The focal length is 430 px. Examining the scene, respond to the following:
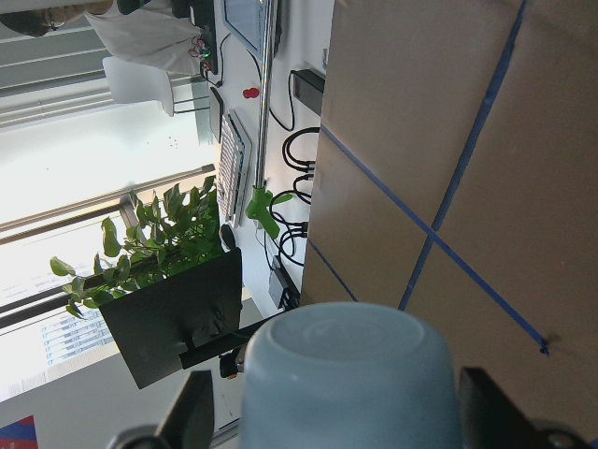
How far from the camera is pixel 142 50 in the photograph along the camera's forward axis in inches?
54.83

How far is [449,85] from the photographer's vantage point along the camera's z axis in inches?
15.78

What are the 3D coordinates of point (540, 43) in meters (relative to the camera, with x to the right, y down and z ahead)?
(0.175, -0.132, 0.316)

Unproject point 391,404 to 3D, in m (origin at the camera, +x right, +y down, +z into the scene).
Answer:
(0.027, 0.053, 0.129)

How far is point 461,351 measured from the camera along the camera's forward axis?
0.51m

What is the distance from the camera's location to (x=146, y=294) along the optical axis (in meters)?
0.91

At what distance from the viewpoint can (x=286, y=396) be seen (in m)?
0.13

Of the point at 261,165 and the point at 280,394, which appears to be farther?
the point at 261,165

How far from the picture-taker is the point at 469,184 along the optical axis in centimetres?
41.9

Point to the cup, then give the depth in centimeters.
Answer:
[346, 373], 13.3 centimeters

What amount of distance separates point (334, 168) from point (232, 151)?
0.57 meters

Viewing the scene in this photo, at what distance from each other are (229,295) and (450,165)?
765 millimetres

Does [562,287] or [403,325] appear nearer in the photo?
[403,325]

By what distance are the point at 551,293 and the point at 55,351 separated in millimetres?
3263

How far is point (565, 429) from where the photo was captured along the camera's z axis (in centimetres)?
41.1

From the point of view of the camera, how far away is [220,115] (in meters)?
1.21

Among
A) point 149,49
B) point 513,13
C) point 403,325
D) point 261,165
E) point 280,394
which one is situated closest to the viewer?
point 280,394

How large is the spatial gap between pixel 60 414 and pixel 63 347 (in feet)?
2.65
